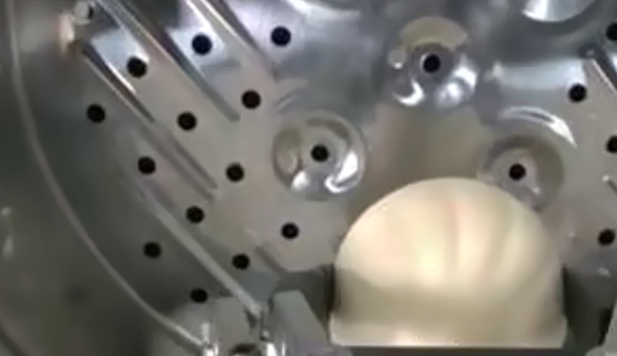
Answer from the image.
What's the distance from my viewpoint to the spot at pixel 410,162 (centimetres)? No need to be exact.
The depth is 25 centimetres.
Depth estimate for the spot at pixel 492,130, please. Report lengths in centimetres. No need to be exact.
Its depth is about 24 centimetres.
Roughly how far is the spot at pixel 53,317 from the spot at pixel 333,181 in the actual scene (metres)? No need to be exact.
The distance is about 0.10 metres.
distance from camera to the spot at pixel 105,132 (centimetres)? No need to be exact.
26 centimetres, roughly.
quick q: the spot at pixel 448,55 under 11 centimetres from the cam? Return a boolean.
false
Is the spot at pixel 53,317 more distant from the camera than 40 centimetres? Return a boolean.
false
